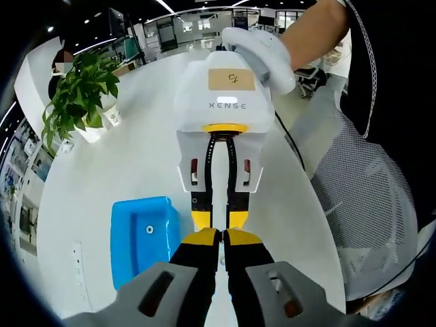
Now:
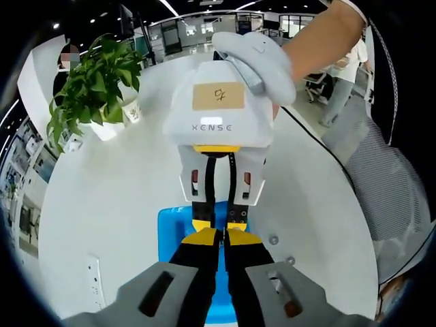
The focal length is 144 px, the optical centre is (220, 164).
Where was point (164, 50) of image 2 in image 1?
[160, 47]
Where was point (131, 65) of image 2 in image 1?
[107, 76]
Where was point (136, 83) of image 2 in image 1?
[115, 90]
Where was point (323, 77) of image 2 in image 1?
[315, 72]
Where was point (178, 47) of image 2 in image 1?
[174, 43]
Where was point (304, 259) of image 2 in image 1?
hidden
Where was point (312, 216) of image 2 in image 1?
[255, 218]
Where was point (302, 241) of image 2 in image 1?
hidden
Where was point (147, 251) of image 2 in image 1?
hidden
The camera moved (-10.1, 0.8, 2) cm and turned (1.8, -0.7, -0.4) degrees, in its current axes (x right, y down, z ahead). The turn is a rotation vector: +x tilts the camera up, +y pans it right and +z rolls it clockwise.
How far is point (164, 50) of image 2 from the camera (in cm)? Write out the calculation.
Match in image 1: (160, 47)
Lens distortion: too large to triangulate
Depth by eye ≈ 383.5 cm
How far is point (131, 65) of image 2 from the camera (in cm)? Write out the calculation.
Match in image 1: (107, 76)
Lens distortion: too large to triangulate
Depth by eye ≈ 26.2 cm
